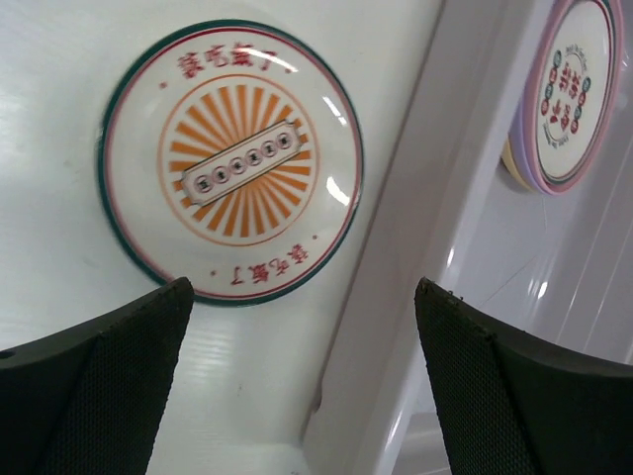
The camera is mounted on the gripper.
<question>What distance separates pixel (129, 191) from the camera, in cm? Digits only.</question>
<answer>22.0</answer>
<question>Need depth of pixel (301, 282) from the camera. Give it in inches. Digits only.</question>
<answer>11.4</answer>
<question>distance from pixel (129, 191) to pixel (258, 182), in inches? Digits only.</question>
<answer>3.2</answer>
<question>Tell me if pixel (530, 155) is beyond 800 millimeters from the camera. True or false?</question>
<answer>false</answer>
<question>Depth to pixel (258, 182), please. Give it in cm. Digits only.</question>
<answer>26.6</answer>
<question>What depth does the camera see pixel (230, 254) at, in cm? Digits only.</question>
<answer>26.7</answer>
